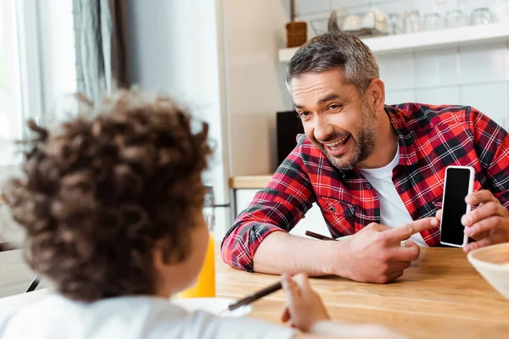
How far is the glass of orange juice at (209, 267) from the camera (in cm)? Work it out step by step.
Endpoints: (204, 185), (204, 297)
Real size: about 18.9 cm
Apparent size = 297 - 185 = 112 px
Focal length: about 580 px
Distance from the camera = focal length * real size / apparent size = 580 * 18.9 / 112 = 97.9 cm
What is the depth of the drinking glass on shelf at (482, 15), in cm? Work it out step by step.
Endpoints: (470, 17), (492, 17)
Real size: about 10.2 cm
Apparent size = 492 - 470 = 22 px
Distance from the camera = focal length * real size / apparent size = 580 * 10.2 / 22 = 268.9 cm
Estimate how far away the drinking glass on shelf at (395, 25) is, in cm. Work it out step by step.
Endpoints: (394, 12), (396, 34)
Real size: about 10.8 cm
Apparent size = sqrt((396 - 394)^2 + (34 - 12)^2) = 22 px
Distance from the camera = focal length * real size / apparent size = 580 * 10.8 / 22 = 284.7 cm
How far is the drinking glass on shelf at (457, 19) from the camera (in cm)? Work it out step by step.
Endpoints: (445, 19), (466, 19)
Real size: about 10.0 cm
Apparent size = 466 - 445 = 21 px
Distance from the camera = focal length * real size / apparent size = 580 * 10.0 / 21 = 276.2 cm
